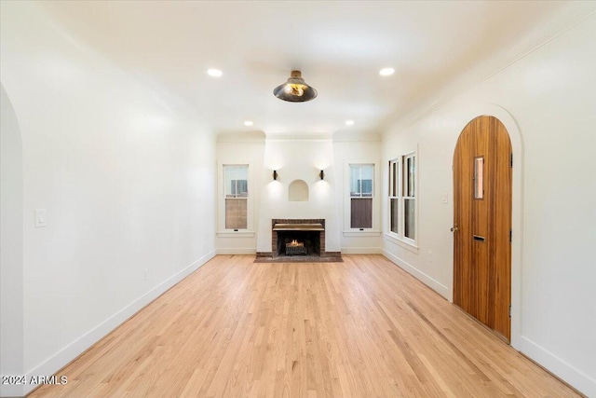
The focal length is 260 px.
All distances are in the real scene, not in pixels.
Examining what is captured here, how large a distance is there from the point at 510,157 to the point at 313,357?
2.46 metres

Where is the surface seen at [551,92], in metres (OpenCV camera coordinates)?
(1.94, -0.81, 2.01)

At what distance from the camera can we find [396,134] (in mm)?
5105

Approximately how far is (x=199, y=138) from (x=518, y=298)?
503 cm

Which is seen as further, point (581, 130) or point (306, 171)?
point (306, 171)

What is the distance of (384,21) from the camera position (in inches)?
80.4

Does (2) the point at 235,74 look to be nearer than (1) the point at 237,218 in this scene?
Yes

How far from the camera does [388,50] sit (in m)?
2.46

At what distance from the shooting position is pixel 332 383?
6.10 feet

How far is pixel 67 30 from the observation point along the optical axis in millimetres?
2105

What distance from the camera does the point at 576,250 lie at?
182 centimetres

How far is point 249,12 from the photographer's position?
1.94 metres

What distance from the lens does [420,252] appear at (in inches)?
162

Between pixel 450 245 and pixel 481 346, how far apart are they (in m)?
1.25

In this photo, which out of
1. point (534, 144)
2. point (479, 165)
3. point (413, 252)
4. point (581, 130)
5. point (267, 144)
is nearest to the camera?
point (581, 130)

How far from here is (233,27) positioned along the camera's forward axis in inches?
83.3

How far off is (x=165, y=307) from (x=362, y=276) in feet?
9.63

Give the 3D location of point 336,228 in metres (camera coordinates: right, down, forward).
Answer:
(0.84, 0.65, 5.71)

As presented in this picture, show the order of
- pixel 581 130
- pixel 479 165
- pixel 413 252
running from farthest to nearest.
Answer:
pixel 413 252 > pixel 479 165 > pixel 581 130

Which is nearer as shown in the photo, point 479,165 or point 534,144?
point 534,144

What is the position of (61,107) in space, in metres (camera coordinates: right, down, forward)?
(-1.87, -0.72, 2.08)

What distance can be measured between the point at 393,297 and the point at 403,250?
1.54 m

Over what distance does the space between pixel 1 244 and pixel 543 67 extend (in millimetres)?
4136
